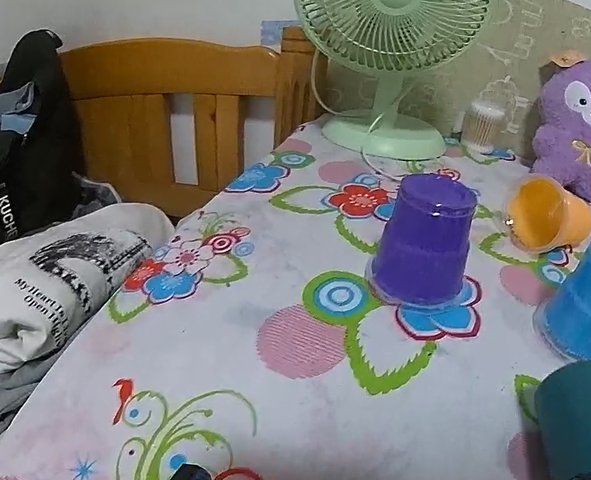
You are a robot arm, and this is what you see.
Q: Guess how far point (536, 382) is from the lens. I need it in millimetres. A rough figure will do. Reply in plain English.
A: The picture puts point (536, 382) at a depth of 224 mm.
Q: Give the depth of point (390, 101) relative to the camera. I need it in millimetres. A rough figure will do. Reply in plain English.
A: Looking through the camera, point (390, 101) is about 546 mm away.
Q: What depth does the camera see point (523, 385) at (millimetres)? A rough figure will do. Reply in plain English.
A: The camera sees point (523, 385) at a depth of 223 mm.
Q: Which is at a greater distance from the camera, point (352, 458) or point (455, 216)? Reply in plain English.
A: Comparing point (352, 458) with point (455, 216), the object at greater depth is point (455, 216).
Q: How far off is point (506, 394) from whoever took this picture (millimetres)? A rough figure will do. Reply in plain English.
A: From where the picture was taken, point (506, 394) is about 218 mm away.
Q: how far apart point (390, 101) and point (455, 216)
I need it in millimetres. A rough figure will do. Reply in plain English.
A: Going straight from point (390, 101) to point (455, 216) covers 346 mm.
Q: Please report the distance between the lens and point (191, 434). I need it in millimetres. A rough figure will do. Reply in plain English.
A: The z-distance from the camera to point (191, 434) is 197 mm.
Q: Taking depth into account, what's the distance between point (191, 434) and point (352, 458) (millimetres)? A rough figure will do. Reply in plain English.
A: A string stretched from point (191, 434) to point (352, 458) would measure 85 mm.
